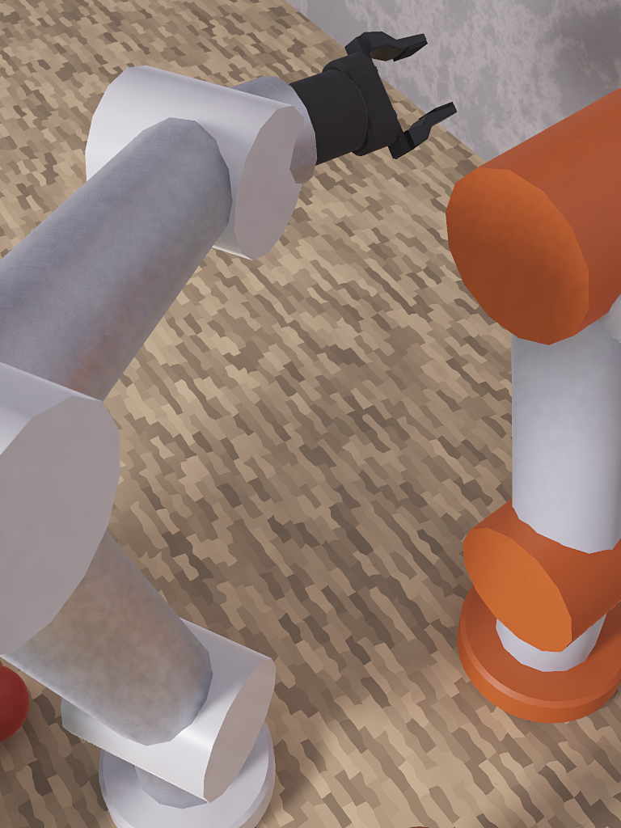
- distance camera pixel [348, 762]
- The z-distance from the camera to pixel [348, 762] is 87.3 cm.
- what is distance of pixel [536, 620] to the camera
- From the lens, pixel [536, 620] is about 79.5 cm away.
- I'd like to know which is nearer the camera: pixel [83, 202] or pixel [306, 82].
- For pixel [83, 202] versus pixel [306, 82], closer to the camera is pixel [83, 202].
